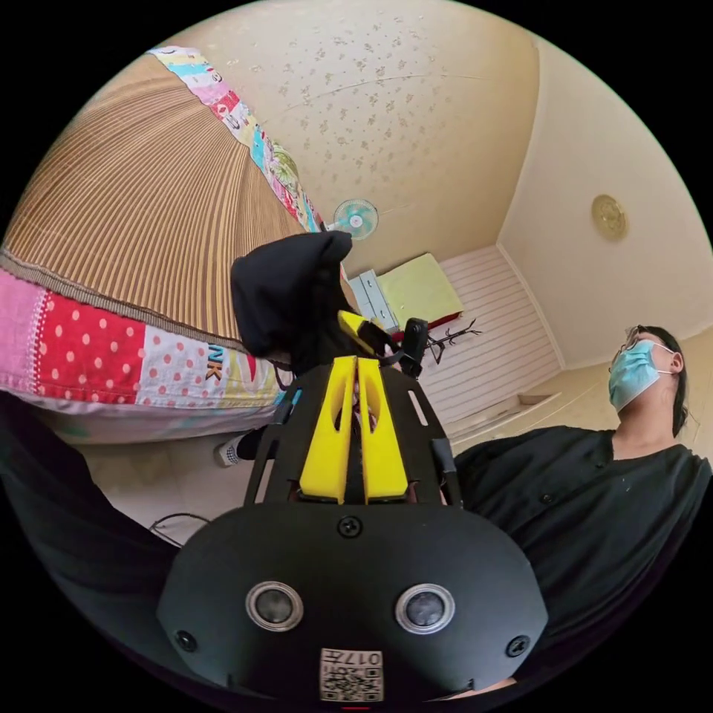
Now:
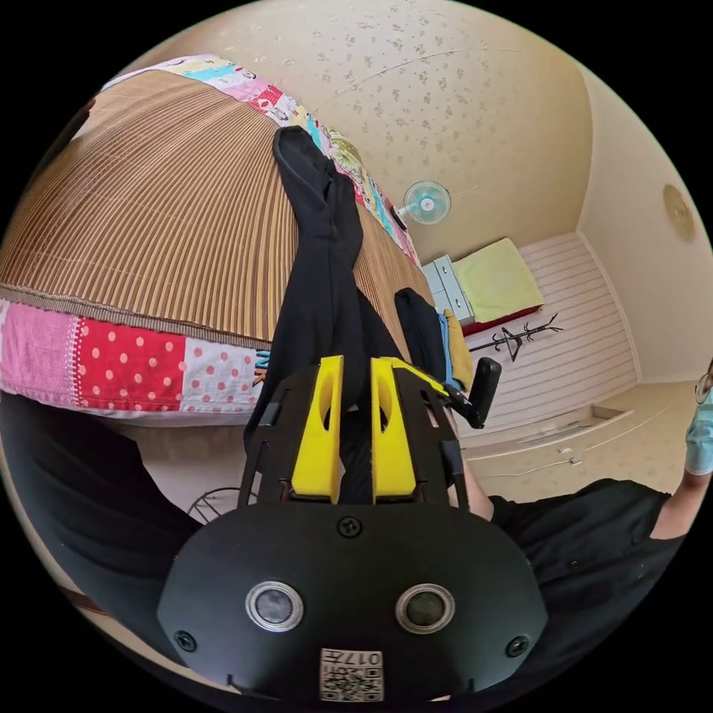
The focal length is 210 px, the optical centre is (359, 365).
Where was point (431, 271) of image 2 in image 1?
[357, 285]
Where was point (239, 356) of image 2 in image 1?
[193, 347]
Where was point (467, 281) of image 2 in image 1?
[391, 294]
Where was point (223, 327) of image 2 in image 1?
[178, 319]
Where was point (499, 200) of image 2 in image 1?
[424, 218]
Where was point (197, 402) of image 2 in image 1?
[153, 394]
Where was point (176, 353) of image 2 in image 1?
[136, 339]
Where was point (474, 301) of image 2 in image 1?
[398, 311]
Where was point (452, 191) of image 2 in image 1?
[380, 209]
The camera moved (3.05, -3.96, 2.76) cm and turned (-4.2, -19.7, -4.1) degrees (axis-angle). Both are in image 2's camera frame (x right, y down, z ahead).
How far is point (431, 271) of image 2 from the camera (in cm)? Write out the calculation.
Match in image 1: (357, 285)
Lens distortion: too large to triangulate
Estimated depth ~ 253.1 cm
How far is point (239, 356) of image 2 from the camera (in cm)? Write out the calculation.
Match in image 1: (193, 347)
Lens distortion: too large to triangulate
Estimated depth ~ 23.5 cm
